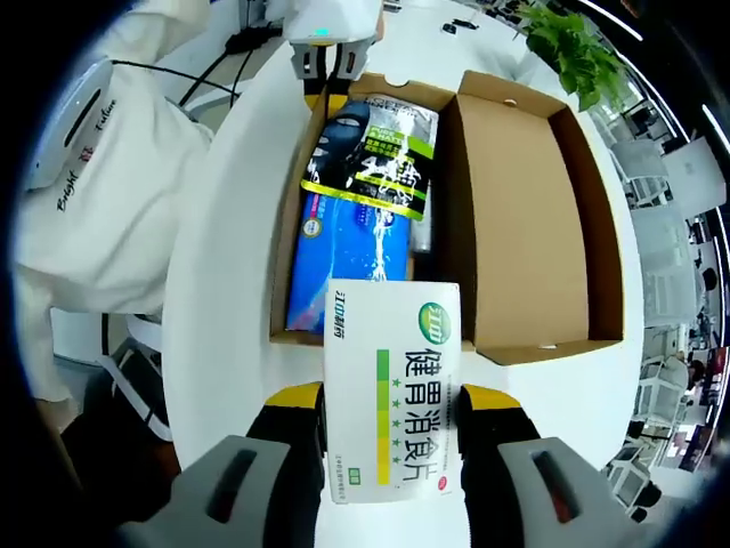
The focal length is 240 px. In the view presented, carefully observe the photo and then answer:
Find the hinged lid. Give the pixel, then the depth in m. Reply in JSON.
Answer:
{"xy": [530, 217], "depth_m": 0.196}

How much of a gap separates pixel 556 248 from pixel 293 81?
1.482 feet

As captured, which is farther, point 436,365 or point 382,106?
point 382,106

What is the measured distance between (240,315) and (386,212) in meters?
0.18

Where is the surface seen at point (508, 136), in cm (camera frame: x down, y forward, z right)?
(-16.2, 21.3, 14.1)

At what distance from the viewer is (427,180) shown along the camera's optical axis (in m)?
0.23

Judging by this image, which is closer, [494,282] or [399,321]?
[399,321]

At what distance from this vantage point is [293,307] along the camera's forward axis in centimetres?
18.2

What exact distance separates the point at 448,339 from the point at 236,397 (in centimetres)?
23.9

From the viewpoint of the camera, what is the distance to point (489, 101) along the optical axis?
22.3 cm

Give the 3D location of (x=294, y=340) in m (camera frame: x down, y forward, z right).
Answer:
(0.043, 0.154, -0.062)

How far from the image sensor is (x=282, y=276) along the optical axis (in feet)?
0.56

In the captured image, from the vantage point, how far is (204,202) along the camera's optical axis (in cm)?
22.7

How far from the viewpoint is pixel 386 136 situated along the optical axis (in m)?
0.22

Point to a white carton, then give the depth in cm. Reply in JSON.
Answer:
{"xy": [394, 381], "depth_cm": 9.4}

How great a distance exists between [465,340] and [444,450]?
10.6 cm

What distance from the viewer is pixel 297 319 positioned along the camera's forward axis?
18.1cm

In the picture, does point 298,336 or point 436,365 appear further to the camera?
point 298,336

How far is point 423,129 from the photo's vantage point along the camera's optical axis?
0.23 meters
